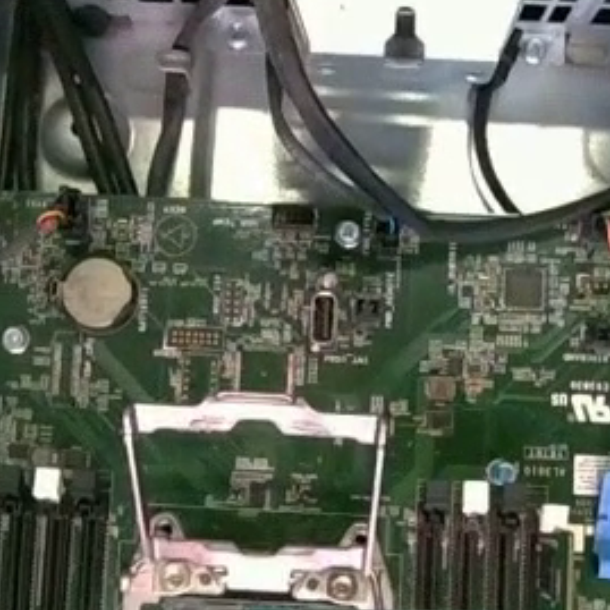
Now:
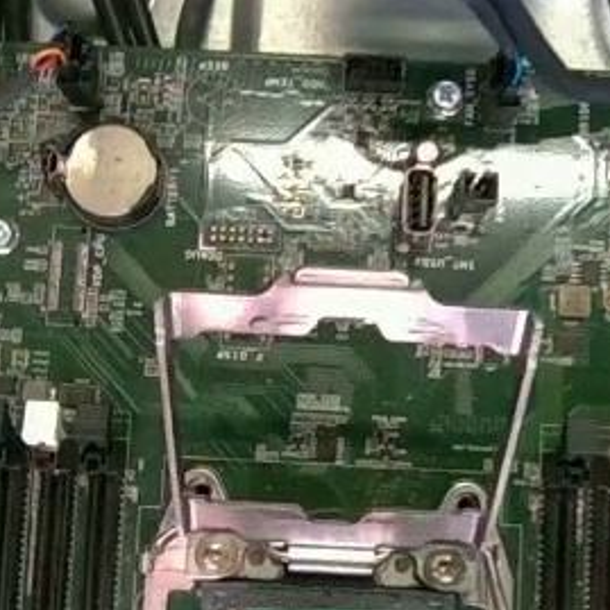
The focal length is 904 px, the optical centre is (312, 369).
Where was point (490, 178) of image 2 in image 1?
[377, 300]
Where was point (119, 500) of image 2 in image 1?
[104, 536]
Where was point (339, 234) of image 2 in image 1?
[267, 338]
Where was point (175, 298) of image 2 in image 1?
[138, 407]
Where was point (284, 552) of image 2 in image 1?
[224, 575]
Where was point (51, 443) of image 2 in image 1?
[54, 498]
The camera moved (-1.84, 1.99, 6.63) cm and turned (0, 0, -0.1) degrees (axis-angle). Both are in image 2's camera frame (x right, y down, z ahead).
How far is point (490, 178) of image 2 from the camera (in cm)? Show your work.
Same point in image 1: (377, 300)
Lens distortion: small
Without the rotation = (377, 300) rotated by (0, 0, 0.1) degrees = (377, 300)
Parallax in y = 300 − 178 = 122 px
Pixels from centre = 300 − 369 = -69 px
Depth = (focal length × move down − pixels from centre × move ahead) ÷ parallax = (904 × 1.99 − (-69) × 6.63) ÷ 122 = (1798.96 − (-457.47)) ÷ 122 = 2256.43 ÷ 122 = 18.5 cm
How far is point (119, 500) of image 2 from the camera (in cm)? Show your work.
Same point in image 1: (104, 536)
Lens distortion: small
Without the rotation = (104, 536) rotated by (0, 0, 0.1) degrees = (104, 536)
Parallax in y = 536 − 500 = 36 px
Pixels from centre = 536 − 369 = 167 px
Depth = (focal length × move down − pixels from centre × move ahead) ÷ parallax = (904 × 1.99 − 167 × 6.63) ÷ 36 = (1798.96 − 1107.21) ÷ 36 = 691.75 ÷ 36 = 19.2 cm
